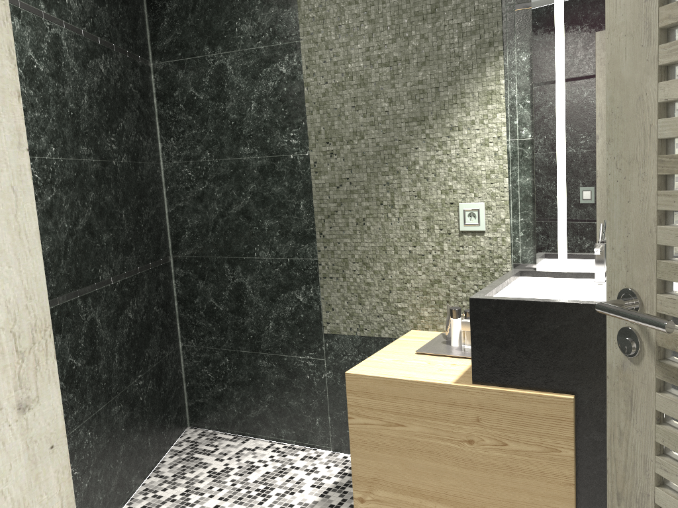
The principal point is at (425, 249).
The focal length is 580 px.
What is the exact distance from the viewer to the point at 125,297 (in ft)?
9.38

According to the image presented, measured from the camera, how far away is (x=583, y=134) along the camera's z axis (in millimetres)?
2390

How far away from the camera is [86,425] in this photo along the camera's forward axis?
2446 mm

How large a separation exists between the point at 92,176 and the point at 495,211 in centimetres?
182

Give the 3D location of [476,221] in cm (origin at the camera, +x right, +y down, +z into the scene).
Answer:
(23, -13, 266)

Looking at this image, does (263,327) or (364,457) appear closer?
(364,457)

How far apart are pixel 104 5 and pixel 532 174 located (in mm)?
2208

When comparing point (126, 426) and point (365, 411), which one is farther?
point (126, 426)

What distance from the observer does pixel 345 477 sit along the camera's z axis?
2910mm

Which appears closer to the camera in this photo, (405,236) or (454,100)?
(454,100)

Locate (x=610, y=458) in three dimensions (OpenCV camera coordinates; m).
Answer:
(0.41, 0.46, 1.28)

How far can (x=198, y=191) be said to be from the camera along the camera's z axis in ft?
10.9

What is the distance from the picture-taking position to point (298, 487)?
2.84m

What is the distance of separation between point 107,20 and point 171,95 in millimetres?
537

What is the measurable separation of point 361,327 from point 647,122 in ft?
7.07

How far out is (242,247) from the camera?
10.6ft

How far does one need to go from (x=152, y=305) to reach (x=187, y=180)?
74cm

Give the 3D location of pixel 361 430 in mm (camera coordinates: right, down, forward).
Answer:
(-259, 722, 2312)

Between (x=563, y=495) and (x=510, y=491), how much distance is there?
0.19 m

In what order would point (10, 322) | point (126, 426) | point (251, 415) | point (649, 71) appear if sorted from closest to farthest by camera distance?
point (10, 322)
point (649, 71)
point (126, 426)
point (251, 415)

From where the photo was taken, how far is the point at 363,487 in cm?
235

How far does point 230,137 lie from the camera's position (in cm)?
317

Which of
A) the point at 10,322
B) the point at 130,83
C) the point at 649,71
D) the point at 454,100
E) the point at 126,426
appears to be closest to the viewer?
the point at 10,322
